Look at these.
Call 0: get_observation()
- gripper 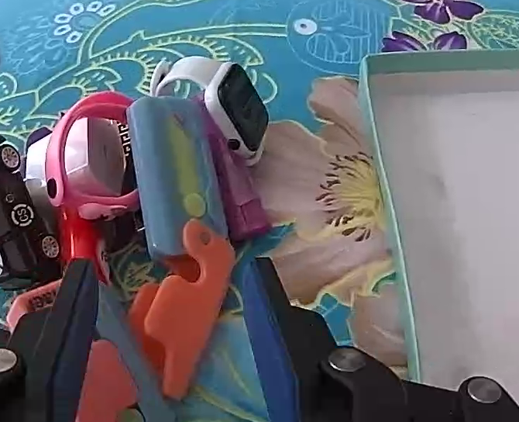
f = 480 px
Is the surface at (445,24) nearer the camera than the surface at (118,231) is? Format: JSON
{"result": false}
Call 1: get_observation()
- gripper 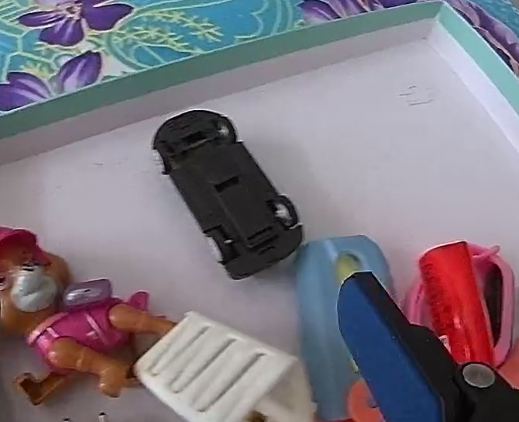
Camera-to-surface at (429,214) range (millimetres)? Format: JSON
{"result_mm": 221}
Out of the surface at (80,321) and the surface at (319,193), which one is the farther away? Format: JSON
{"result": "surface at (319,193)"}
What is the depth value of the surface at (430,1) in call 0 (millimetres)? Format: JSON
{"result_mm": 300}
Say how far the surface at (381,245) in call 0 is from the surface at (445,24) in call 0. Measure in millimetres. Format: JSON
{"result_mm": 173}
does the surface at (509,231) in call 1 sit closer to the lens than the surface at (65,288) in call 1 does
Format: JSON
{"result": false}
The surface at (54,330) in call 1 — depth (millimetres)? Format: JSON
{"result_mm": 145}
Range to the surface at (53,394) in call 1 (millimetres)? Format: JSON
{"result_mm": 153}
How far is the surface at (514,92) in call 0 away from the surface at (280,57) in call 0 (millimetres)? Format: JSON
{"result_mm": 149}
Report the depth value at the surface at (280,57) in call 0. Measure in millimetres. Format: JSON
{"result_mm": 277}
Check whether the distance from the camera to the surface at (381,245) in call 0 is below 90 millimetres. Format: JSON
{"result": false}
